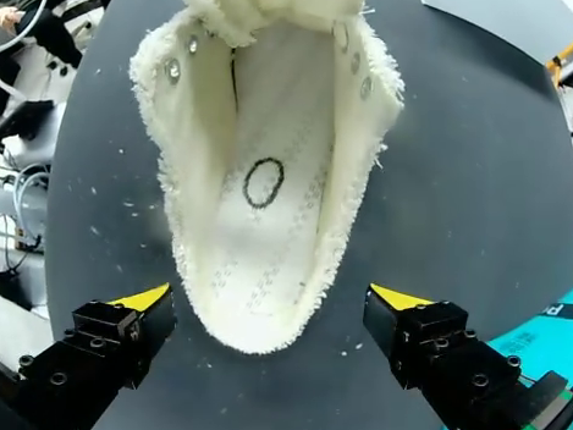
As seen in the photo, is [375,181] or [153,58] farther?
[375,181]

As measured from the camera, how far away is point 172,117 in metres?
0.086

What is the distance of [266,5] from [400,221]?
161 millimetres

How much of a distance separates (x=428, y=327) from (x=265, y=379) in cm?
13.3

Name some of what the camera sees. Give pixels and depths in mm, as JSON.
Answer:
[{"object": "shoe", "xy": [265, 155], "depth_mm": 159}]

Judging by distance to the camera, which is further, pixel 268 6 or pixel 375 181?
pixel 375 181

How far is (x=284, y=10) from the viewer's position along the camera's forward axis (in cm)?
10.8

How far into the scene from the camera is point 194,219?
119 millimetres

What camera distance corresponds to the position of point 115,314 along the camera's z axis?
0.068 metres

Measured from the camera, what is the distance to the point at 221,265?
0.146 m

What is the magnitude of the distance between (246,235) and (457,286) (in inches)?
6.65

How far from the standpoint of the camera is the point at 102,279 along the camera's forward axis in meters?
0.154

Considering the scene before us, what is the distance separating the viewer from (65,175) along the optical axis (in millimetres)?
158

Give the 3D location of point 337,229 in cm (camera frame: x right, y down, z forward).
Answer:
(2.1, 0.6, 10.3)

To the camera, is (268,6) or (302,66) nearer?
(268,6)

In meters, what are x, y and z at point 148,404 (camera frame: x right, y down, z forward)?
(-0.110, 0.160, 0.148)

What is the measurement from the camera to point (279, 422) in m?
0.153

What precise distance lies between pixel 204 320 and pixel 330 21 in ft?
0.529
